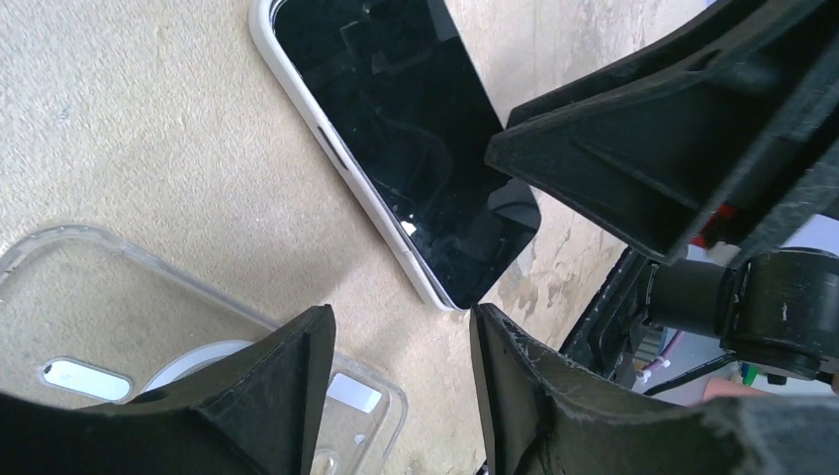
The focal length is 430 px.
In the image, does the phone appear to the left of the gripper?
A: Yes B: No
A
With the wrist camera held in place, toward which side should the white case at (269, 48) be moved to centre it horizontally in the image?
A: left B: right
B
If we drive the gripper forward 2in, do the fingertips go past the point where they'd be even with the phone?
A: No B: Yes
A
